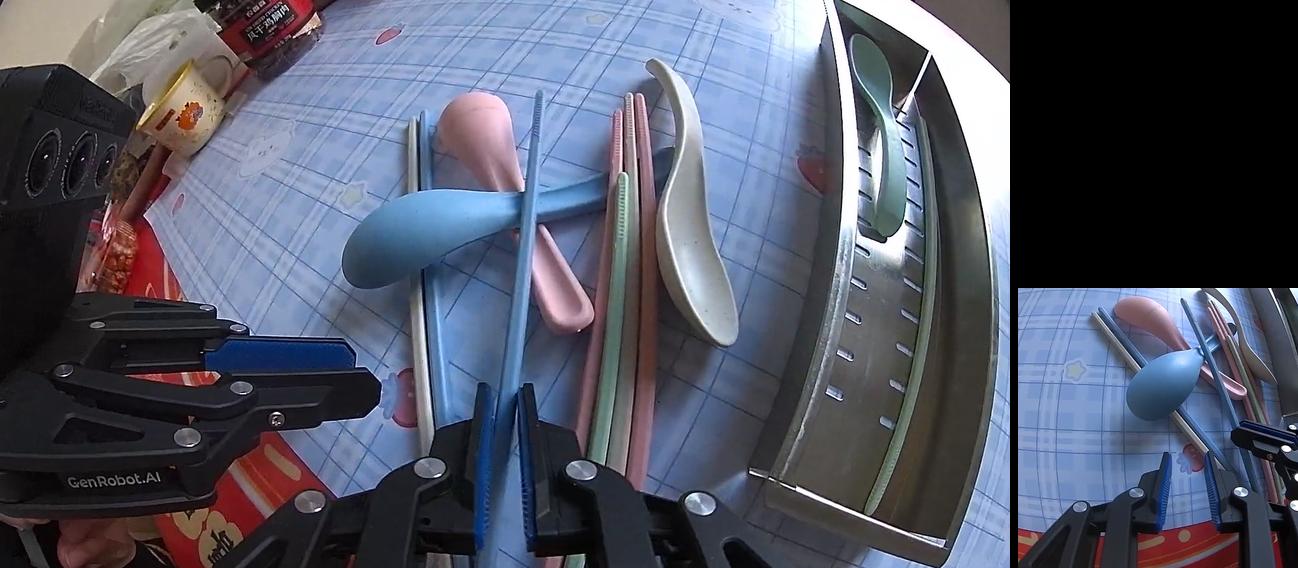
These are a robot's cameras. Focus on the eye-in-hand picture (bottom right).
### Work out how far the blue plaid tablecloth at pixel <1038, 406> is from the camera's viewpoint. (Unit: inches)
4.6 inches

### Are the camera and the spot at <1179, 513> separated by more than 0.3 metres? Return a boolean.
False

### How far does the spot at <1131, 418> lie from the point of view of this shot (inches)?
5.4 inches

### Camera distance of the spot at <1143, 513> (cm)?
7.5 centimetres

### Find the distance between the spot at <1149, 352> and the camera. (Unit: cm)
14.8 centimetres

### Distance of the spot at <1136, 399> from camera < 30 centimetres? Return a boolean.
True

